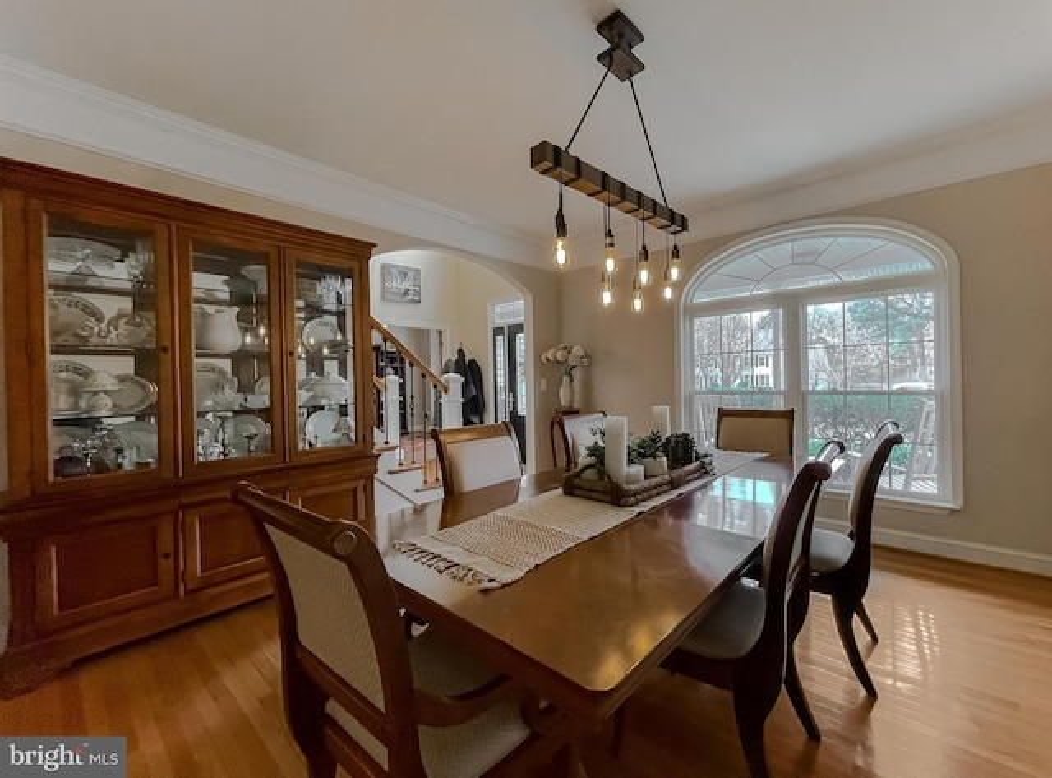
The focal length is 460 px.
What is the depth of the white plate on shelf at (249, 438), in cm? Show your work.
Endpoints: (249, 413), (249, 456)
True span: about 23.5 cm
Span in the image = 456 - 413 = 43 px
Distance from the camera = focal length * true span / span in the image = 460 * 23.5 / 43 = 251.4 cm
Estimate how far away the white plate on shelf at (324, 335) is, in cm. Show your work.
Endpoints: (300, 338), (343, 338)
True span: about 26.4 cm
Span in the image = 343 - 300 = 43 px
Distance from the camera = focal length * true span / span in the image = 460 * 26.4 / 43 = 282.4 cm
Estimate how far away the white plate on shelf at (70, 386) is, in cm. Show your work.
Endpoints: (69, 359), (69, 414)
True span: about 24.2 cm
Span in the image = 414 - 359 = 55 px
Distance from the camera = focal length * true span / span in the image = 460 * 24.2 / 55 = 202.4 cm
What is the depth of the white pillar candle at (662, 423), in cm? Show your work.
Endpoints: (661, 404), (663, 437)
True span: about 16.2 cm
Span in the image = sqrt((663 - 661)^2 + (437 - 404)^2) = 33 px
Distance from the camera = focal length * true span / span in the image = 460 * 16.2 / 33 = 225.8 cm
